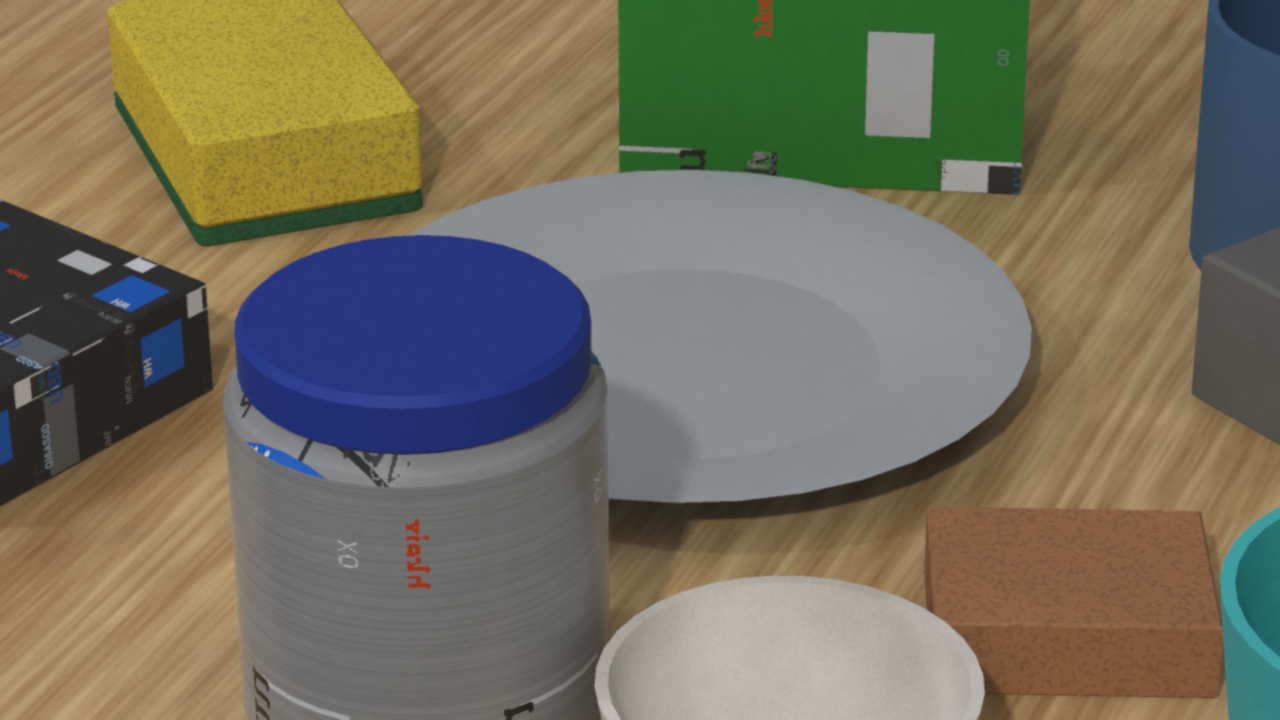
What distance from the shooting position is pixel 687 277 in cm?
106.9

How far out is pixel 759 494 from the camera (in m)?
0.938

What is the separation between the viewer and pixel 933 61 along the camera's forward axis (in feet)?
3.627

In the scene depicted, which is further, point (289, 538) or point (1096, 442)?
point (1096, 442)

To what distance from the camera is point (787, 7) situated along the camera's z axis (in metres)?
1.102

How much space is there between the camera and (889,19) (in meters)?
1.100

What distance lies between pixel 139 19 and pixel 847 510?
0.324 metres

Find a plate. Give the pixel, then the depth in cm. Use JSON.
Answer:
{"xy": [767, 326], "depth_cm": 104.3}

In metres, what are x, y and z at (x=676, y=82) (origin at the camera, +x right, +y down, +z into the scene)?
(0.011, -0.085, 1.118)

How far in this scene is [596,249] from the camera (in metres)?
1.076

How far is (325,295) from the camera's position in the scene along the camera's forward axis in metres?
0.836

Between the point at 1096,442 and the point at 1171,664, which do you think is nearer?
the point at 1171,664

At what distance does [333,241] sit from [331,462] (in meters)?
0.302

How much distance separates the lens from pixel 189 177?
108.9 cm

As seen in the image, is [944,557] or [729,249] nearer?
[944,557]

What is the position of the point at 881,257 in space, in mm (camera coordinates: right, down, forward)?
(71, -30, 1064)

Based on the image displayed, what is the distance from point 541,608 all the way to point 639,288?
0.249m

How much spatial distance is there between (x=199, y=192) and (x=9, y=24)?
0.616ft

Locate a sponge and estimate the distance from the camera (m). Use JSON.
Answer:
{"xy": [264, 114], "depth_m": 1.093}
